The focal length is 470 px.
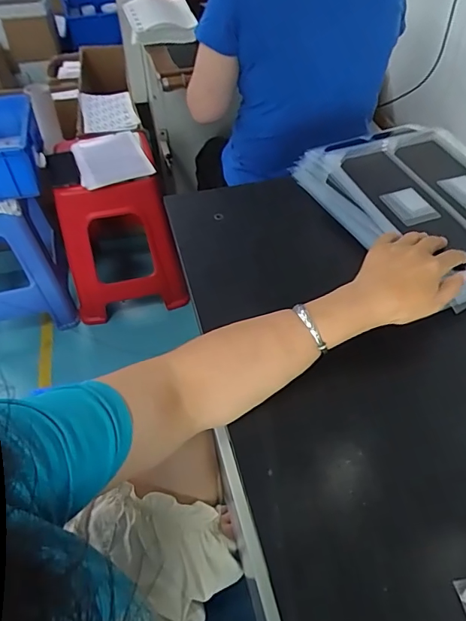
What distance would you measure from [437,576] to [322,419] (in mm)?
156

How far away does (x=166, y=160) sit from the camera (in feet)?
4.62

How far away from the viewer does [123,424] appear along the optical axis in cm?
36.6

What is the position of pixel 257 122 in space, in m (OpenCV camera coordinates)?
(0.047, -0.362, 0.904)

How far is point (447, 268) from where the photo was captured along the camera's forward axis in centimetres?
50.5

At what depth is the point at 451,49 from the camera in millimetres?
1375

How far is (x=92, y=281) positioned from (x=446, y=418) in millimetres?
1223

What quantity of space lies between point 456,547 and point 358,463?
10.0cm

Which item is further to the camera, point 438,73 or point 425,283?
point 438,73

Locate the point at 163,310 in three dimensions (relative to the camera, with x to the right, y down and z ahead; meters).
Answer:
(-0.229, 0.001, 1.542)

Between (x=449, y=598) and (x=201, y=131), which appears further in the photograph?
(x=201, y=131)

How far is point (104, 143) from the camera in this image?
4.341ft

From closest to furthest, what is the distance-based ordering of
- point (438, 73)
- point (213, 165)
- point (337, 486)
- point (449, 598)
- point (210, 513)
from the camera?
point (449, 598), point (337, 486), point (210, 513), point (213, 165), point (438, 73)

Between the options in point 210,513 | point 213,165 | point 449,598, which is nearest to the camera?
point 449,598

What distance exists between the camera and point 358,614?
1.181ft

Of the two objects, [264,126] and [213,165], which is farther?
[213,165]

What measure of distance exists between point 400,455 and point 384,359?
10.0 cm

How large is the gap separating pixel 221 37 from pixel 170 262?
0.68 m

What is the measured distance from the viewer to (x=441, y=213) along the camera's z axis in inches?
23.68

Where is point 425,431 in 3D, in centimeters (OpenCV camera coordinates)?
(18.6, 11.7, 45.2)

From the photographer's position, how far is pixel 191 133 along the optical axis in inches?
56.06

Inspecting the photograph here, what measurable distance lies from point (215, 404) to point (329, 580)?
172 mm

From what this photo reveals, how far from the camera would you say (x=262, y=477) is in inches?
16.66
